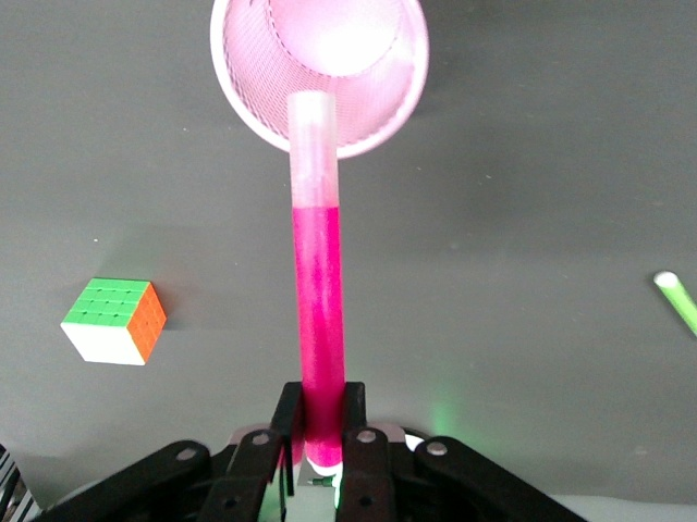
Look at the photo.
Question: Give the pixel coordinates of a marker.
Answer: (318, 305)

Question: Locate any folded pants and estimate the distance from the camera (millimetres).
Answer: I can't see the folded pants here.

